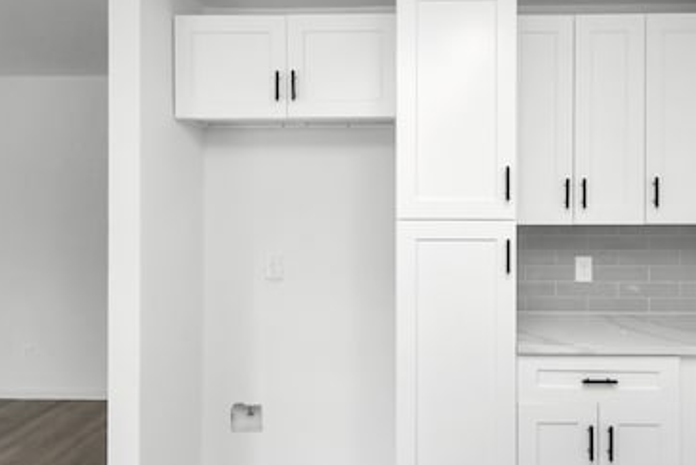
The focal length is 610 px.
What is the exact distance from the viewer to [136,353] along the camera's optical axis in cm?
265

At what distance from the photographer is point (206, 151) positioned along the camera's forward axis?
3.39 meters

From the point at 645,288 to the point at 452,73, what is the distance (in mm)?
1561

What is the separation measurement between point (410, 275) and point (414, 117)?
66cm

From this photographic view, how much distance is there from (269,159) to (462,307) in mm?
1417

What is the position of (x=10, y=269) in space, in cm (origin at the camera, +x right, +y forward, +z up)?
(-267, 520, -29)

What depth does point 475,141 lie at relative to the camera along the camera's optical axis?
98.5 inches

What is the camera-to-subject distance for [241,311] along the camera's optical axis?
3.42 metres

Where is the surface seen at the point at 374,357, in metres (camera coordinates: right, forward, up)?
(0.16, 3.36, -0.68)

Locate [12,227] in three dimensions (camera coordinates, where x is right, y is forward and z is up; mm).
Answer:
(-2653, 5190, 45)

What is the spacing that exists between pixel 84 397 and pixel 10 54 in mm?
2651

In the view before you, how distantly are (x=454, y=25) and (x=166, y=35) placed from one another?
1339 millimetres

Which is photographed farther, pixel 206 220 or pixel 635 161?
pixel 206 220

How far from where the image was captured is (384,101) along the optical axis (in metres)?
2.87

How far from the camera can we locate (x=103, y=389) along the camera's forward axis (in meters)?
5.13

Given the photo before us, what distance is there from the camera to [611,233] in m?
3.08

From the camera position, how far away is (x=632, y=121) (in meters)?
2.67

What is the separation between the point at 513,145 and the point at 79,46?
3157 mm

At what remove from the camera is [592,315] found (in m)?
3.07

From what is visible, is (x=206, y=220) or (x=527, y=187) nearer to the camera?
(x=527, y=187)

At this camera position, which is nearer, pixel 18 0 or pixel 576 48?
pixel 576 48
